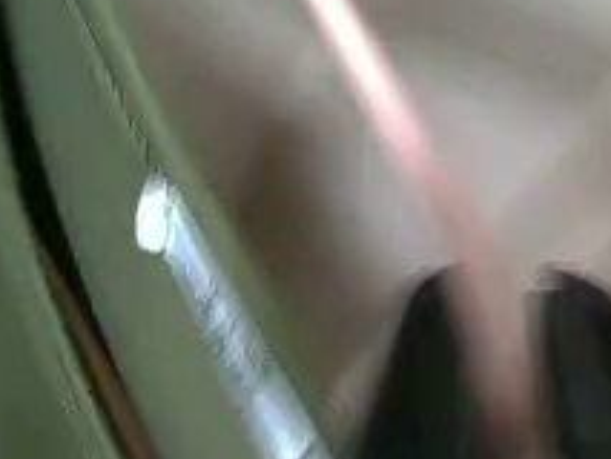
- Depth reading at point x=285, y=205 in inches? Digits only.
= 23.2
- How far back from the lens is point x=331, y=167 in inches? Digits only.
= 21.8
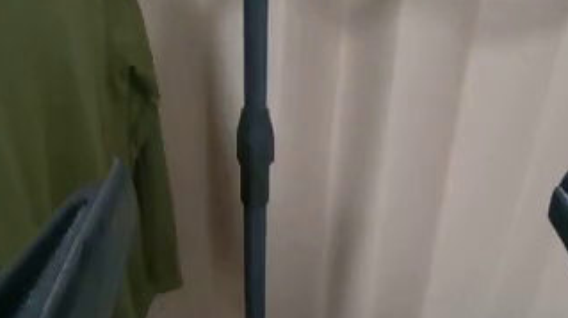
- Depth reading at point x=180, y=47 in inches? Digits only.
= 30.2
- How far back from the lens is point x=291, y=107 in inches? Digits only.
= 32.0
